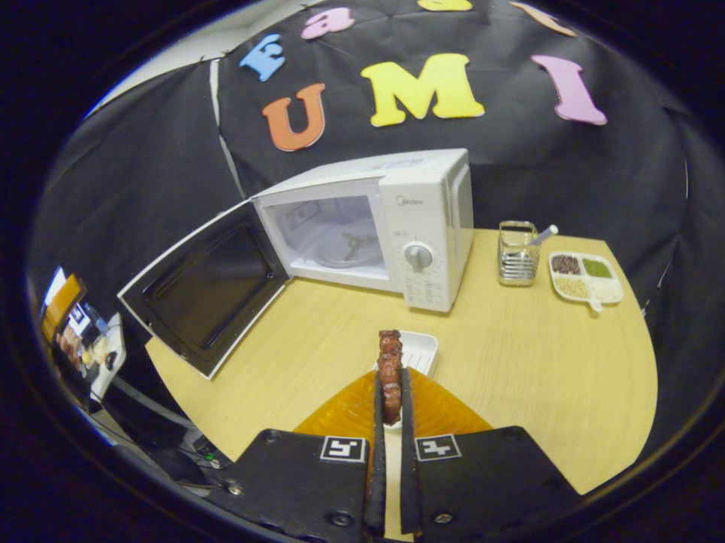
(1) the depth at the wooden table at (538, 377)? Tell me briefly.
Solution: In this image, the depth of the wooden table at (538, 377) is roughly 23.5 cm.
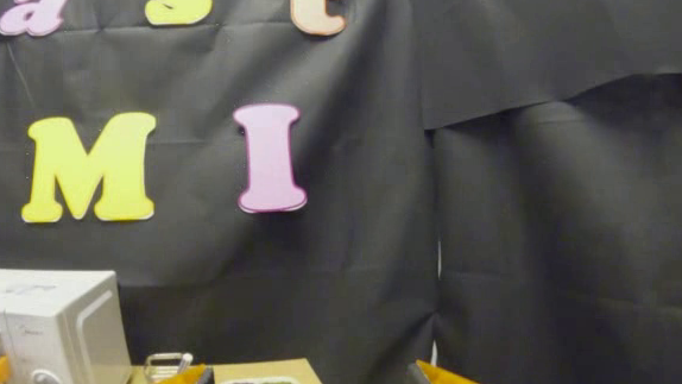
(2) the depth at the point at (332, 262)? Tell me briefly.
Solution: In this image, the depth of the point at (332, 262) is roughly 95.5 cm.
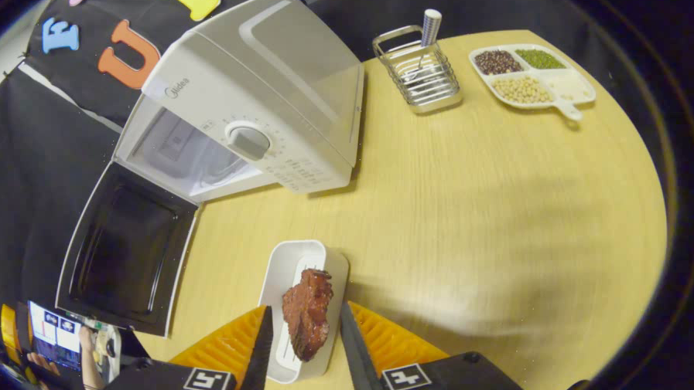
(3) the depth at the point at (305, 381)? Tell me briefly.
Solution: In this image, the depth of the point at (305, 381) is roughly 18.3 cm.
